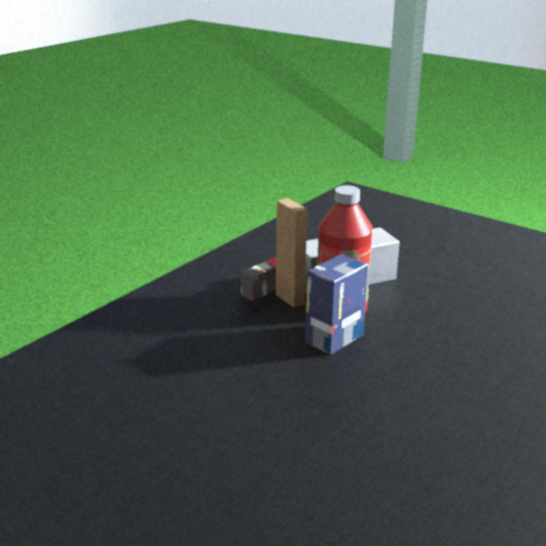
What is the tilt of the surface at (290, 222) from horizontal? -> 90 degrees
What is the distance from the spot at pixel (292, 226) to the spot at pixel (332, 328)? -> 150 millimetres
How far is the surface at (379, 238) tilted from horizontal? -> 0 degrees
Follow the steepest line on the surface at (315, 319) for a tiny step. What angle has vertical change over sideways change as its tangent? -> 90 degrees
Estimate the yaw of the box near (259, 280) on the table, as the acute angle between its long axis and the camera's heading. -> 46 degrees
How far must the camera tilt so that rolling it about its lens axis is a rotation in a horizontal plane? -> 63 degrees
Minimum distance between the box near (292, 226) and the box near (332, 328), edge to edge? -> 64 millimetres
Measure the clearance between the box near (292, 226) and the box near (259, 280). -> 9 millimetres
